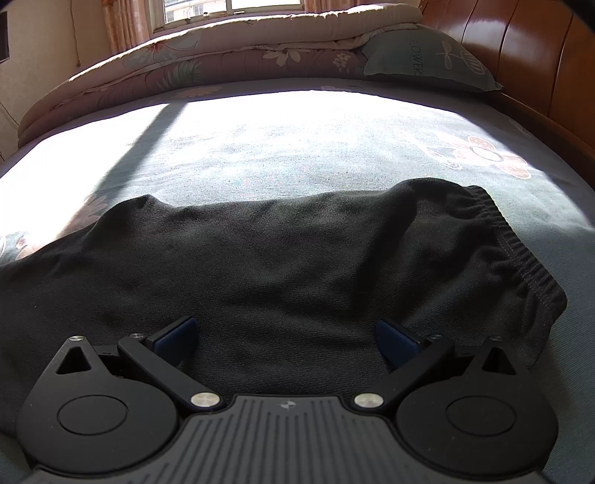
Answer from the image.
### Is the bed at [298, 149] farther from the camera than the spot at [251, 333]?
Yes.

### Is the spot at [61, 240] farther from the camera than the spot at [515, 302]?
Yes.

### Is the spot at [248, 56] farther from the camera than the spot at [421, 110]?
Yes.

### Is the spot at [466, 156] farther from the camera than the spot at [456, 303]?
Yes.

